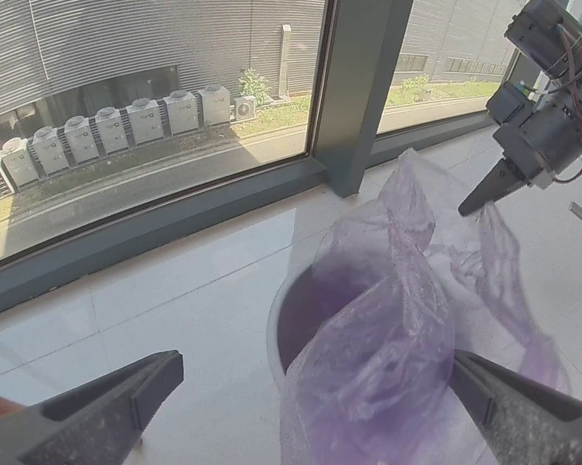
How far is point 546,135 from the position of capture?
0.173m

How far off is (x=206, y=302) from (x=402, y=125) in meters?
0.936

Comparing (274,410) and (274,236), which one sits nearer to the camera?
(274,410)

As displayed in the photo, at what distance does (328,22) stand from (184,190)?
509 millimetres

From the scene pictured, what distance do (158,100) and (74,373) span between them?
525mm

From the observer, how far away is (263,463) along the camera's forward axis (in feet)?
1.136

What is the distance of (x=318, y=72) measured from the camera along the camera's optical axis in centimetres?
60.8

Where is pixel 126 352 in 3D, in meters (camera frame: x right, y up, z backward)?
(-0.288, -0.211, -0.431)

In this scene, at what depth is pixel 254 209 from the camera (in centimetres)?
70.1

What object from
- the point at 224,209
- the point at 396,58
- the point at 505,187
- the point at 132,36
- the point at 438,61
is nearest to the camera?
the point at 505,187

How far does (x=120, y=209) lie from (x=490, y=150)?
4.776 feet

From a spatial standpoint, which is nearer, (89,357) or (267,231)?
(89,357)

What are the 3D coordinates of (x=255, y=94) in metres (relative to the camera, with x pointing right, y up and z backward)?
(-0.083, 0.311, -0.588)

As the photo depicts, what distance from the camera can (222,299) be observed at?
530mm

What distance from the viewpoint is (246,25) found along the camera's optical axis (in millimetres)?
465

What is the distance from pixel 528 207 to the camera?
2.714ft

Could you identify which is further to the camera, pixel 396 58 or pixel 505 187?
pixel 396 58

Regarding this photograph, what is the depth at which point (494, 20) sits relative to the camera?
0.845 metres

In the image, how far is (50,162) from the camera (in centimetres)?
43.0

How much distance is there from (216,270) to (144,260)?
0.533 feet

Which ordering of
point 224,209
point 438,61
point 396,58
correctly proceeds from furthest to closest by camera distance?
point 438,61, point 224,209, point 396,58

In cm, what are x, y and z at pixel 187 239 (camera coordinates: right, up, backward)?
(-23.5, -1.6, -61.7)

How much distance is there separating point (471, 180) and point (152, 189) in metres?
1.025
